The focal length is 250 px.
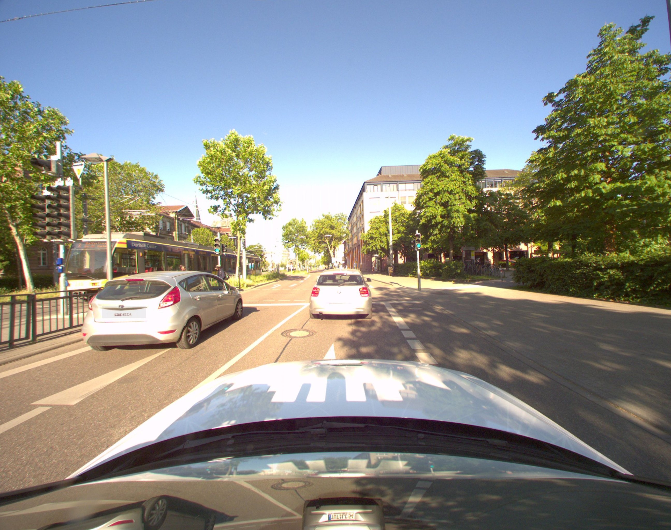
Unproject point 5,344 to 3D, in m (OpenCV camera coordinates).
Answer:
(-6.22, 1.48, 4.66)

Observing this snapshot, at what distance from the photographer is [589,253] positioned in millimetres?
9506

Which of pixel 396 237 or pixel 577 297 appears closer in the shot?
pixel 577 297

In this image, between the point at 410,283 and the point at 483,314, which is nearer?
the point at 483,314

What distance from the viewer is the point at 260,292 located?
49.7 ft

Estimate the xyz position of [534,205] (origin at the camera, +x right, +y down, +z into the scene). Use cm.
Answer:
(874, -258, 1129)

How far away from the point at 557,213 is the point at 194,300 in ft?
47.9

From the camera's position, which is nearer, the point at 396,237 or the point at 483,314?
the point at 483,314

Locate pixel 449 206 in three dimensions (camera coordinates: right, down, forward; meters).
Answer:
(8.55, -4.40, 19.71)

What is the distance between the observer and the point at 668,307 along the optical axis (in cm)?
680

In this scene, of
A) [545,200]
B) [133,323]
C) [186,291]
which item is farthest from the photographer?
[545,200]

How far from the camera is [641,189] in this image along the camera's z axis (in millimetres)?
8109

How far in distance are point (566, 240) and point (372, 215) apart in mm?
38510

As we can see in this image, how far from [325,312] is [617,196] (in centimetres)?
1149

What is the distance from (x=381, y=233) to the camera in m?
35.1

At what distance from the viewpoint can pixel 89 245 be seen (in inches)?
442

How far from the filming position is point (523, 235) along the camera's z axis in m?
27.6

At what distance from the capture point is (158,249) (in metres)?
14.3

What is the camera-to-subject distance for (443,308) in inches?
336

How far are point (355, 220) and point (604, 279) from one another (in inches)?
2758

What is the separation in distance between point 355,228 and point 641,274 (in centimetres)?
7041

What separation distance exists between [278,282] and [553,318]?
21.6 metres

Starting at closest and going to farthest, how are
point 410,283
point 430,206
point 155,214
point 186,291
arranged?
point 186,291 → point 410,283 → point 430,206 → point 155,214
